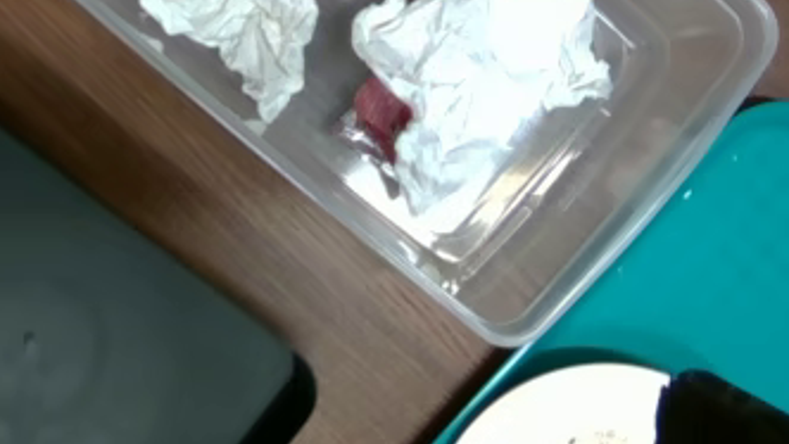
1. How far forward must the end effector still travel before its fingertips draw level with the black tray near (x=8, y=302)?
I'd say 25.8 centimeters.
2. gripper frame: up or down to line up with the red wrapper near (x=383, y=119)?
Go down.
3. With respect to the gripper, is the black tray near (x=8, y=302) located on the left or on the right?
Going by the photo, left.
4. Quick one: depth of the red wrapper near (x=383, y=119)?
Estimated at 37.9 centimeters.
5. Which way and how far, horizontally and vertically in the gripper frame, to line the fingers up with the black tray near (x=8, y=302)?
It's 15.3 centimeters left and 19.4 centimeters down.
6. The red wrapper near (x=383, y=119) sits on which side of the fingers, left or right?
Looks like right.
